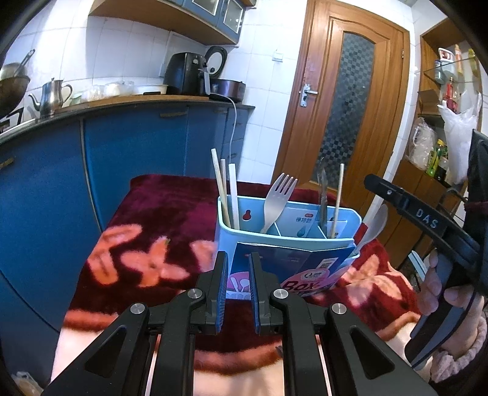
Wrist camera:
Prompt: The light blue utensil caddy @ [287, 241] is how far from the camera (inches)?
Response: Maybe 6.2 inches.

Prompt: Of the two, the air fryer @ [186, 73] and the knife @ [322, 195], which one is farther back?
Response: The farther one is the air fryer.

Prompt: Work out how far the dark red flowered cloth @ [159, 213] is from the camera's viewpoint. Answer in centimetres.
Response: Estimated at 32.9 centimetres.

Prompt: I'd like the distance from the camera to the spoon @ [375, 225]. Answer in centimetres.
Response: The camera is 19.0 centimetres from the spoon @ [375, 225].

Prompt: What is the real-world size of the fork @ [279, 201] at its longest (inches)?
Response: close to 2.4 inches

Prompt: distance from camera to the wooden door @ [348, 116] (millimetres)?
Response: 1075 millimetres or so.

